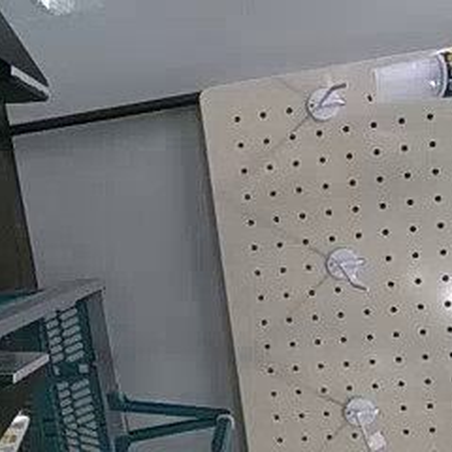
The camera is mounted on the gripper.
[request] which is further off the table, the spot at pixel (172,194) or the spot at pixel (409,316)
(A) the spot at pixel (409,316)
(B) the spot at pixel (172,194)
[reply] (A) the spot at pixel (409,316)
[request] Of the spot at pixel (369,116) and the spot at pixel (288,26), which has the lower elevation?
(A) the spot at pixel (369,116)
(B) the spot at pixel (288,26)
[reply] (B) the spot at pixel (288,26)
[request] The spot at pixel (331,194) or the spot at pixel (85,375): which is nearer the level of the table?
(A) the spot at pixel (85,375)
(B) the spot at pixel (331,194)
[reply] (B) the spot at pixel (331,194)
